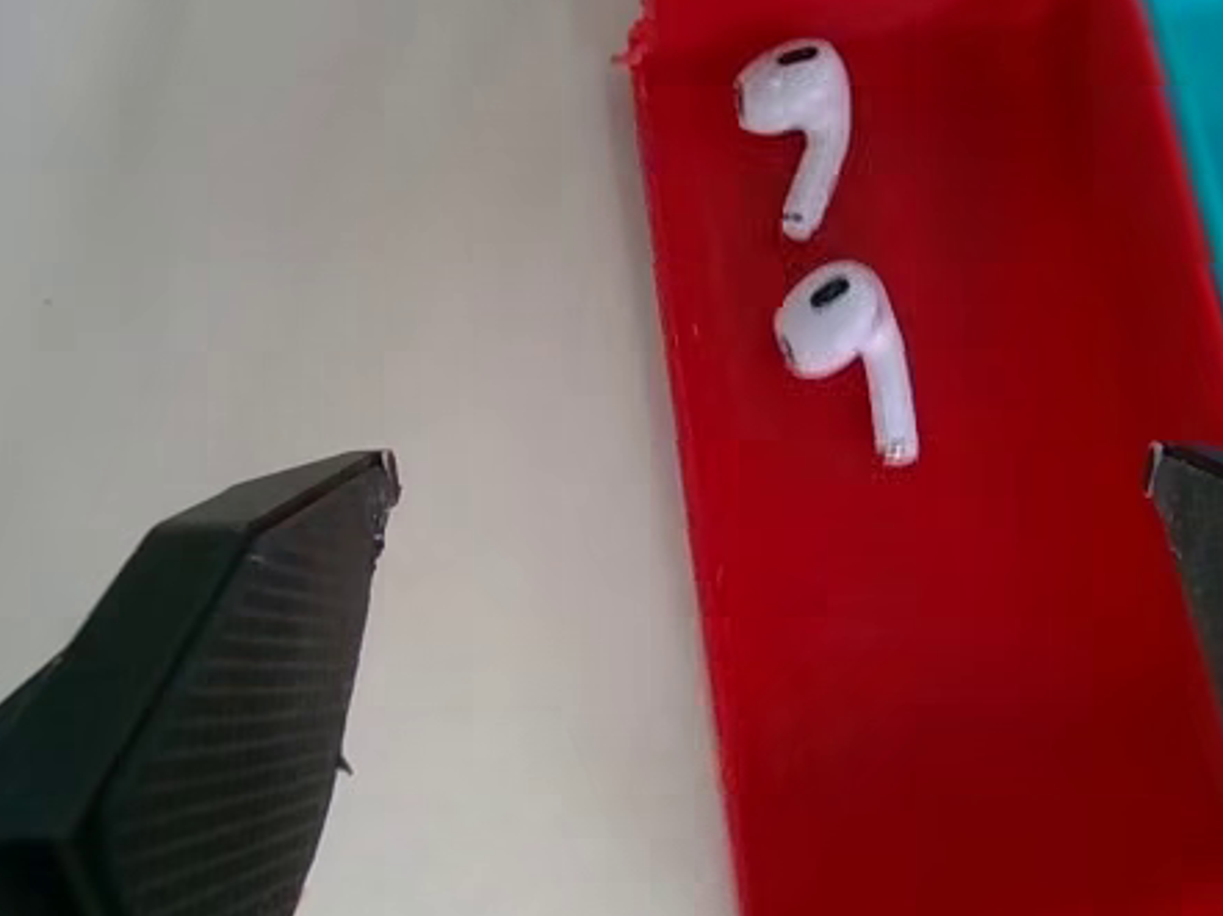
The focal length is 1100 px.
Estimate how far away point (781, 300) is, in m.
0.194
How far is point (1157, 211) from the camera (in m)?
0.184
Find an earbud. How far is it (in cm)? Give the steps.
Pixel: (798, 84)
Edge pixels: (786, 45), (813, 234)
Span in the image = sqrt((813 - 786)^2 + (234 - 45)^2) = 191 px
Physical span ≈ 3.4 cm
Distance = focal length * physical span / span in the image = 1100 * 3.4 / 191 = 19.6 cm
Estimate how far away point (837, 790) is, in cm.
17.1
